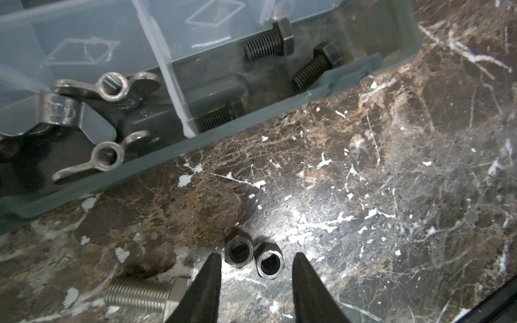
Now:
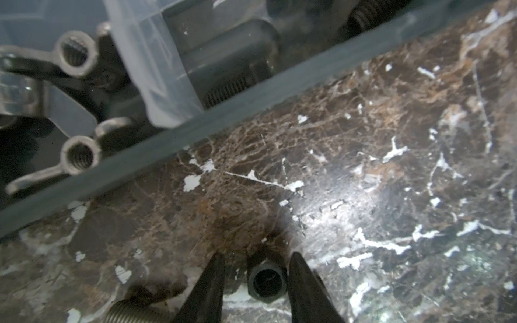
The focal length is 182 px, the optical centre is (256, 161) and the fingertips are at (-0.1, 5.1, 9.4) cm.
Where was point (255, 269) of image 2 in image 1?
[230, 242]
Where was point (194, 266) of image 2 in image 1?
[182, 245]
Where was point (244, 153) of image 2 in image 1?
[224, 160]
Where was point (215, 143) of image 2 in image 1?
[204, 152]
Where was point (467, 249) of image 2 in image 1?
[371, 228]
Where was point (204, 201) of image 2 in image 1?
[193, 194]
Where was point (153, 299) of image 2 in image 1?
[146, 275]
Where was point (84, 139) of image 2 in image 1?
[112, 144]
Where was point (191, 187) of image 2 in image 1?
[183, 183]
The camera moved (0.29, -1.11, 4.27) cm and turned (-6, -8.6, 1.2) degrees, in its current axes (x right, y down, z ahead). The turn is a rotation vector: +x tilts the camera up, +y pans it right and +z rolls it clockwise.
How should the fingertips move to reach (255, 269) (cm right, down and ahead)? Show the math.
Match in image 1: (230, 242)
Lens distortion: small
With the camera's turn undone = (230, 242) rotated by (6, 8.6, -1.2) degrees = (259, 220)
Disparity in y = 220 - 269 = -49 px
Pixels from centre = 220 - 161 = 59 px
Depth = (focal length * move down - pixels from centre * move ahead) / disparity = (182 * (-1.11) - 59 * 4.27) / (-49) = (-202.02 - 251.93) / (-49) = -453.95 / (-49) = 9.3 cm
Right of the camera: about 0.0 cm
Down from the camera: about 5.2 cm
Offset = (right, down, depth) - fingertips = (0.0, 5.2, 9.3) - (-0.1, 5.1, 9.4) = (0.1, 0.1, -0.1) cm
Between the fingers? yes
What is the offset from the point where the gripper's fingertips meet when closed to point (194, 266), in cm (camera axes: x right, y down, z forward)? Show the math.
Match in image 1: (182, 245)
Lens distortion: small
With the camera's turn undone = (182, 245) rotated by (6, 8.6, -1.2) degrees = (216, 221)
Disparity in y = 221 - 266 = -45 px
Pixels from centre = 221 - 161 = 60 px
Depth = (focal length * move down - pixels from centre * move ahead) / disparity = (182 * (-1.11) - 60 * 4.27) / (-45) = (-202.02 - 256.2) / (-45) = -458.22 / (-45) = 10.2 cm
Right of the camera: about -3.5 cm
Down from the camera: about 5.5 cm
Offset = (right, down, depth) - fingertips = (-3.5, 5.5, 10.2) - (-0.1, 5.1, 9.4) = (-3.4, 0.4, 0.8) cm
Between the fingers? maybe
